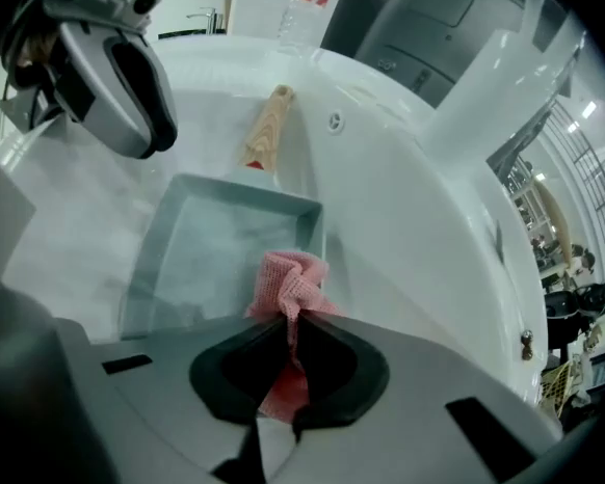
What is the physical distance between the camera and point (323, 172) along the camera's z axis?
0.174m

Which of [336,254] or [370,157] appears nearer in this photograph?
[370,157]

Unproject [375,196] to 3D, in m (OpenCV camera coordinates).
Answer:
(0.064, -0.039, 0.127)

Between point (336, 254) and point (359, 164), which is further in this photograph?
point (336, 254)

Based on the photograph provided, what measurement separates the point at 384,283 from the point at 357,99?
0.592ft

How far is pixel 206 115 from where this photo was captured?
0.493ft

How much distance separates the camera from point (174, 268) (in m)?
0.130

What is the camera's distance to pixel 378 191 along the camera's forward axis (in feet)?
0.403

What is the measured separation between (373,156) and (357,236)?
0.249 feet

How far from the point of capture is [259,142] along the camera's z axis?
14.4cm

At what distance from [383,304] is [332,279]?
67 millimetres

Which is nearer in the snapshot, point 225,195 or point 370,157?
point 370,157

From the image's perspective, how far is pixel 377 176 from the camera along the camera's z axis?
4.75 inches

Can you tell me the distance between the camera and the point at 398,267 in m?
0.118

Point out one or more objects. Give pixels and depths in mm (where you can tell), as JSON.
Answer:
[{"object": "pan", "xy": [226, 251], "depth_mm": 152}, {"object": "pink mesh scrubber", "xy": [291, 280]}]

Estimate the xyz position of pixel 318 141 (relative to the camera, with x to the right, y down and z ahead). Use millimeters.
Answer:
(21, -122, 170)

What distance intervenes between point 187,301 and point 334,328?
0.138m

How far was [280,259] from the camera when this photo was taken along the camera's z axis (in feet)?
0.394
